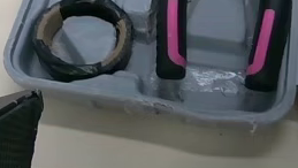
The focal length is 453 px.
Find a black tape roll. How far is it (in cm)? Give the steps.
Position in the image: (51, 54)
Endpoints: (35, 48), (132, 25)
Size in the image = sqrt((132 - 35)**2 + (48 - 25)**2) = 100 px
Physical size ~ 4.4 cm
Distance = focal length * physical size / size in the image = 453 * 4.4 / 100 = 19.9 cm
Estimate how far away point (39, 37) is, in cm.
20.0
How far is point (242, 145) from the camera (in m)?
0.185
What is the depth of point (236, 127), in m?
0.174
